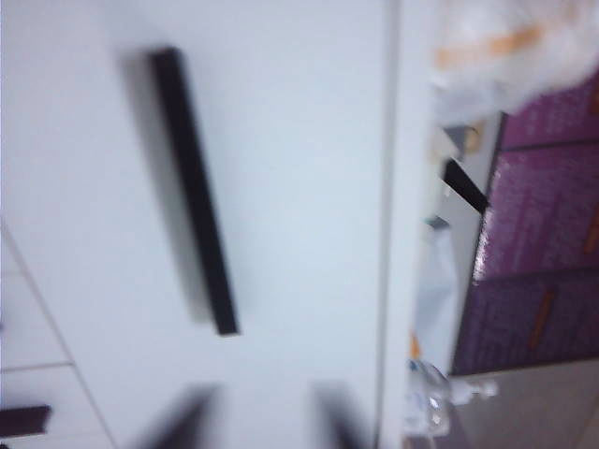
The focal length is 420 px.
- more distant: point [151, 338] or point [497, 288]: point [497, 288]
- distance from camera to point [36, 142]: 18.2 centimeters
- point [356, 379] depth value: 28.7 centimeters
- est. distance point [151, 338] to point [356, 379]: 13.5 centimeters
